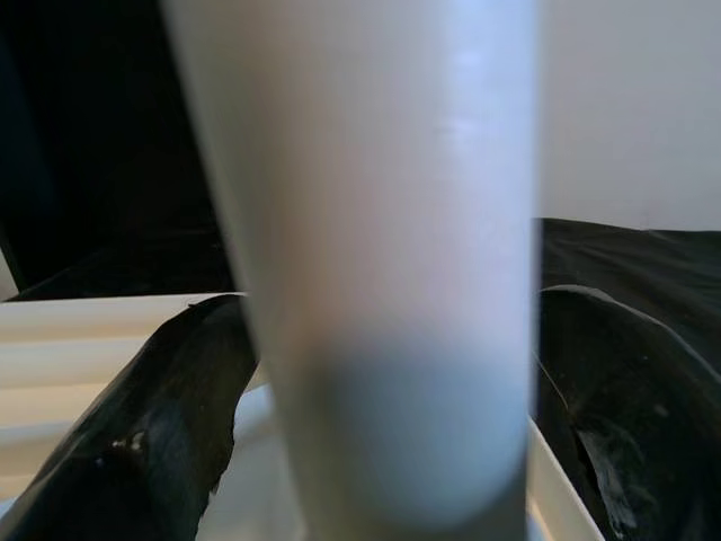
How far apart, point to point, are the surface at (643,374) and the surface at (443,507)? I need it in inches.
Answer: 1.3
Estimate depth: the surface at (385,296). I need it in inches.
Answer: 2.3
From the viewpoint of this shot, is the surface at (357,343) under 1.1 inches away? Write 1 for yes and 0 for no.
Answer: 0
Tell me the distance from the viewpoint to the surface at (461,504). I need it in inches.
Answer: 2.6
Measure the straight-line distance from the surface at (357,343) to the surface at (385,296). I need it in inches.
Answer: 0.3
